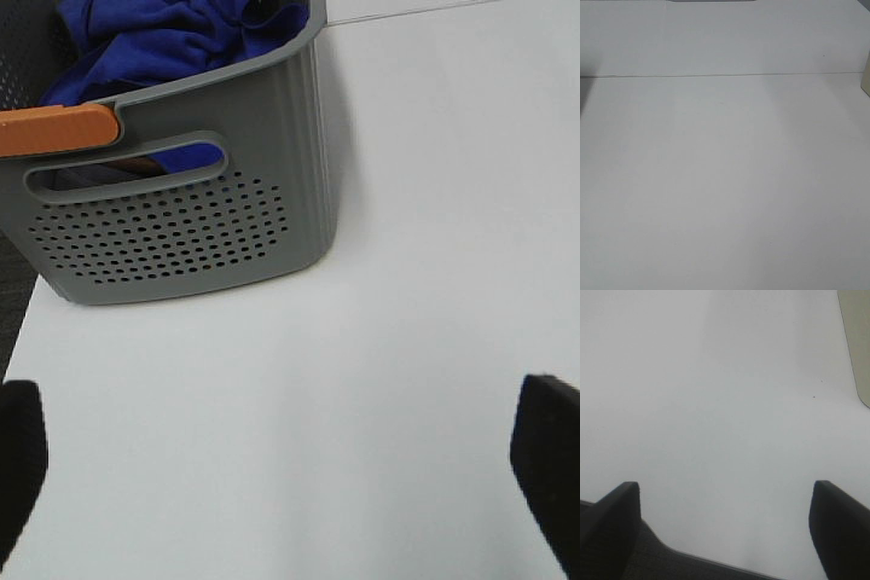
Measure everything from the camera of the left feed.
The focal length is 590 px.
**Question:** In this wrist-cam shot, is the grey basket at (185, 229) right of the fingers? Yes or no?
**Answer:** No

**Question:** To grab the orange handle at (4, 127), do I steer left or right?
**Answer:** It's left for the orange handle at (4, 127).

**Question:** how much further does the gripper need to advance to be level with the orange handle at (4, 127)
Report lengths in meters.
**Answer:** It's 0.219 m.

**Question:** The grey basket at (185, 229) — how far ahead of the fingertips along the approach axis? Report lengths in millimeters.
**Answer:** Around 279 mm forward.

